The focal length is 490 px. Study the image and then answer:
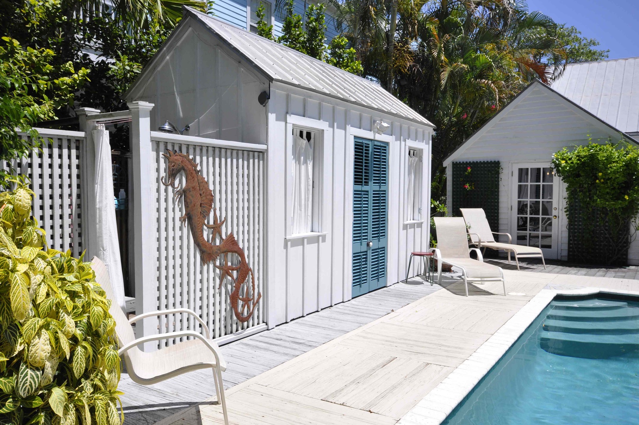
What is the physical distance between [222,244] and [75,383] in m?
2.85

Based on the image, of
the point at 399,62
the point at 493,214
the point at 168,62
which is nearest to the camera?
the point at 168,62

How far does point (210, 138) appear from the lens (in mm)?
5824

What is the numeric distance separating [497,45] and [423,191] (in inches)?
469

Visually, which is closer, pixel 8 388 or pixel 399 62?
pixel 8 388

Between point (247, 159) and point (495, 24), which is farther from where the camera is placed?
point (495, 24)

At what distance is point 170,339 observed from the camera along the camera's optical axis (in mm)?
4738

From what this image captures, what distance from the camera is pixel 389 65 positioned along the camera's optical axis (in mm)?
16297

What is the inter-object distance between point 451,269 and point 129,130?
22.7ft

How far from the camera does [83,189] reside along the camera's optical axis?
4234 mm

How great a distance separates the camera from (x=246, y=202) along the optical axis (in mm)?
5574

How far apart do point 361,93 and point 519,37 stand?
15480mm

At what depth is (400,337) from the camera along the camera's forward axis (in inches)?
226

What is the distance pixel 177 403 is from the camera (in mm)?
3818

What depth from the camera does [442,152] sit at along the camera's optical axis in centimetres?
2033

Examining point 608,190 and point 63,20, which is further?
point 608,190

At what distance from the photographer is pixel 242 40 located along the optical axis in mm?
6387

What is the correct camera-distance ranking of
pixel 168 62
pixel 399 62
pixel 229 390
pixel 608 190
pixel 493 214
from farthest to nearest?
pixel 399 62, pixel 493 214, pixel 608 190, pixel 168 62, pixel 229 390

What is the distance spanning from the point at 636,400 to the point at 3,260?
17.1 feet

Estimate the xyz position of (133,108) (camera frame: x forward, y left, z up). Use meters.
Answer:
(4.32, 1.65, 0.92)

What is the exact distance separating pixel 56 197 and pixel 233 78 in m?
2.62

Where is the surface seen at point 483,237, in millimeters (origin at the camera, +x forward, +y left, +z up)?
(11555, -3887, -591)

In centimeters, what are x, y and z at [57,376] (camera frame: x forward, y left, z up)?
(245, 131, -82)
